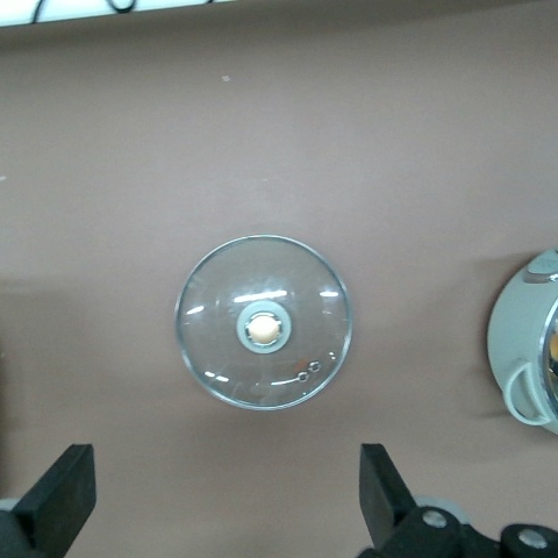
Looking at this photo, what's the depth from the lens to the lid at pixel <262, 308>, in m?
0.602
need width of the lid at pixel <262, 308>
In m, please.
0.237
